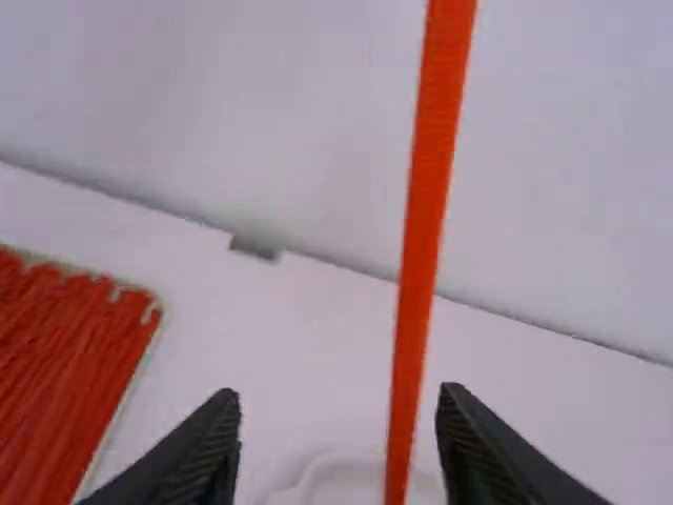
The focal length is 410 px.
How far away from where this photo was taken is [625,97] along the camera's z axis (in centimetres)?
39.8

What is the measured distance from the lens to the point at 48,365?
1.168 feet

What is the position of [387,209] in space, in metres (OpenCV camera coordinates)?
(0.062, -0.059, 0.517)

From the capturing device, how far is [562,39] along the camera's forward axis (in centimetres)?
37.1

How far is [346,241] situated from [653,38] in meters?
0.374

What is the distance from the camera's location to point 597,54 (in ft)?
1.232

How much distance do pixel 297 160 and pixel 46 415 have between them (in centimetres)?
34.0

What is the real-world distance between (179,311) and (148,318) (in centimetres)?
3.3

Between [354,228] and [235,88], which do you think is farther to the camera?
[354,228]

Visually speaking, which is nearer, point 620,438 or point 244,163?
point 244,163

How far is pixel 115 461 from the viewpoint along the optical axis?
0.337 m

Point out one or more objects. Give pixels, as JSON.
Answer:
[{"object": "strap", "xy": [423, 264]}]

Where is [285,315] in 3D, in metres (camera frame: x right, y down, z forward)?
(-0.062, 0.068, 0.486)

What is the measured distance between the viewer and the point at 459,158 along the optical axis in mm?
460

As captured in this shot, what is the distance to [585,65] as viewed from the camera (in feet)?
1.255

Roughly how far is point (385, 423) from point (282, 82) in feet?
1.216

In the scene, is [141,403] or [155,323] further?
[155,323]

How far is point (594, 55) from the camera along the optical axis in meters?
0.376
